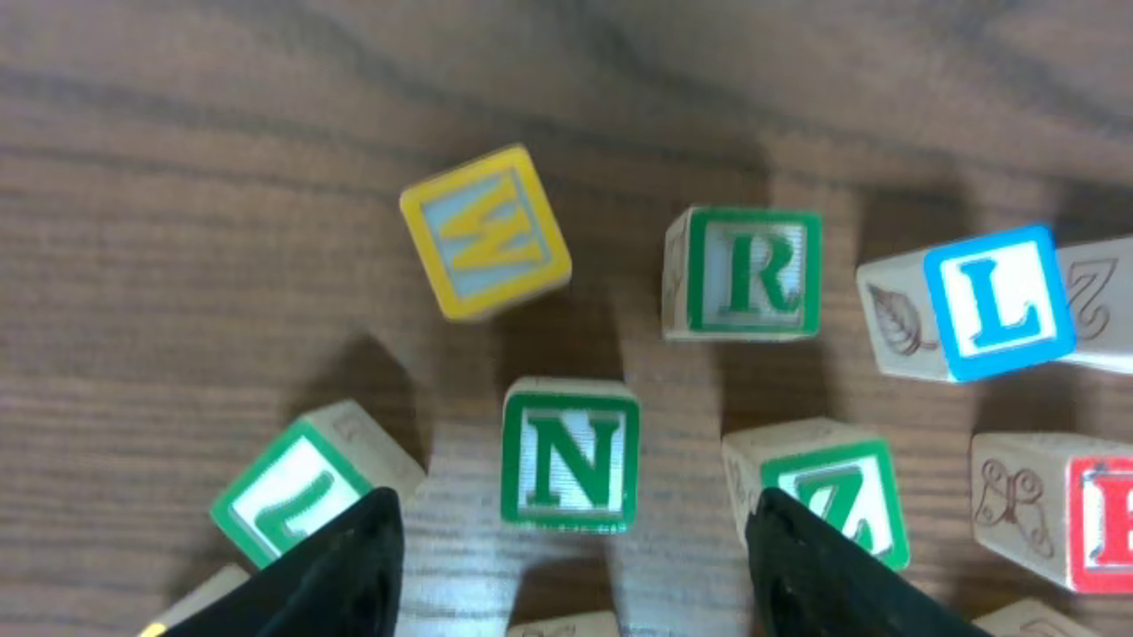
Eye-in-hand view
If the block at (478, 214) tows the cube at (740, 280) behind it, which way is the pair heading in the image, right or left? -> left
Looking from the camera, should the label 'the block at (478, 214) is on the left of the cube at (740, 280)' be rejected? -> no
